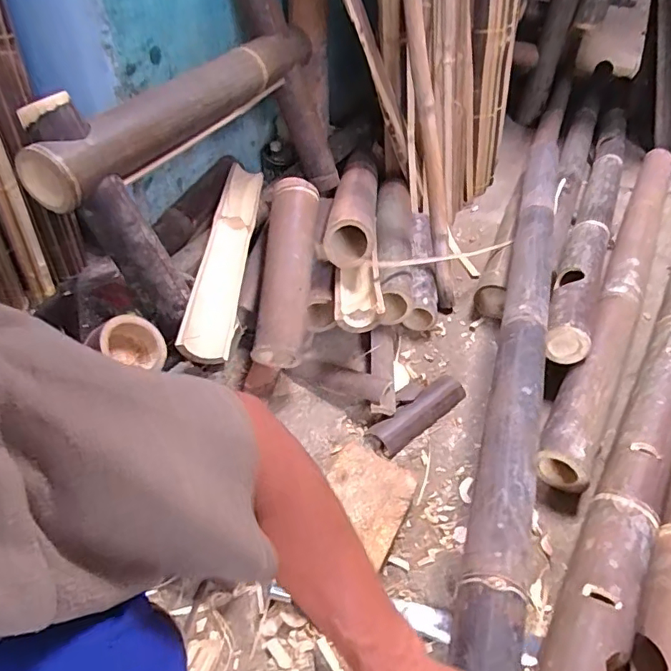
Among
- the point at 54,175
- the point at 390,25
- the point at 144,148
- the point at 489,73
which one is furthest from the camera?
the point at 489,73

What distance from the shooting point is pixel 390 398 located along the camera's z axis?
81.9cm

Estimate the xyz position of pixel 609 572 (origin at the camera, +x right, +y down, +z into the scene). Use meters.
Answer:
(0.309, 0.267, 0.583)

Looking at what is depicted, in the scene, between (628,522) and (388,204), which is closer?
(628,522)

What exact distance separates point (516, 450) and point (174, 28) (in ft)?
2.853

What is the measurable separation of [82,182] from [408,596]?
0.636 meters

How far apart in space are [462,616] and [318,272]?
59.5 centimetres

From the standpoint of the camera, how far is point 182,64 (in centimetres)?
94.7

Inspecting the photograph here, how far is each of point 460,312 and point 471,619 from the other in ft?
2.087

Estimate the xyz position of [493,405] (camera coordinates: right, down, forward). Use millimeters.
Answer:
(205, 91, 672)

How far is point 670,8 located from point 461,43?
2.325 ft

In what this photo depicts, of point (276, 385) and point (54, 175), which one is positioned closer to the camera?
point (54, 175)

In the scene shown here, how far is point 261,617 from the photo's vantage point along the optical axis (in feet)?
2.039

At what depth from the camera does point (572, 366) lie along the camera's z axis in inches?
33.45

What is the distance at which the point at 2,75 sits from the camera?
758mm

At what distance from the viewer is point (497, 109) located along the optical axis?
128.9 centimetres

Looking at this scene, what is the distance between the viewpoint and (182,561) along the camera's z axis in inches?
9.99

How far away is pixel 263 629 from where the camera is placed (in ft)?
2.012

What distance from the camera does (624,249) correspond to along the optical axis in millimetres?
1106

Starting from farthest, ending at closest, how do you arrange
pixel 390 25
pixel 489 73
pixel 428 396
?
pixel 489 73 → pixel 390 25 → pixel 428 396

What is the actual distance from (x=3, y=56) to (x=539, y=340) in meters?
0.849

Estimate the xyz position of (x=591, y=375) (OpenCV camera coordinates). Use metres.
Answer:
(0.401, 0.063, 0.809)

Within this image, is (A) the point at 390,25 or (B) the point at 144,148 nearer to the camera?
(B) the point at 144,148
